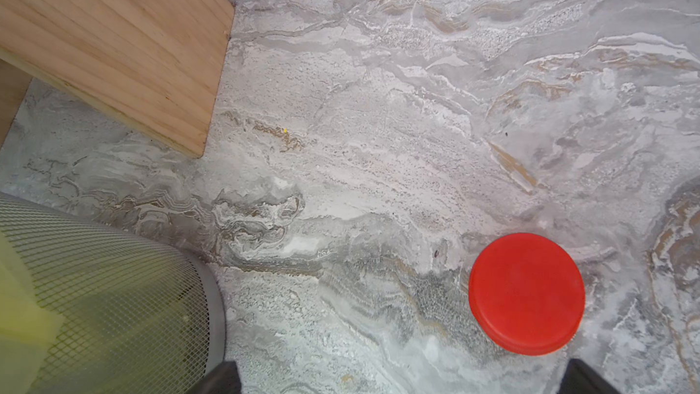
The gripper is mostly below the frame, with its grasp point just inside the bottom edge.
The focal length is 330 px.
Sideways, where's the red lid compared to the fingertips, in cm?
It's 7.8 centimeters to the right.
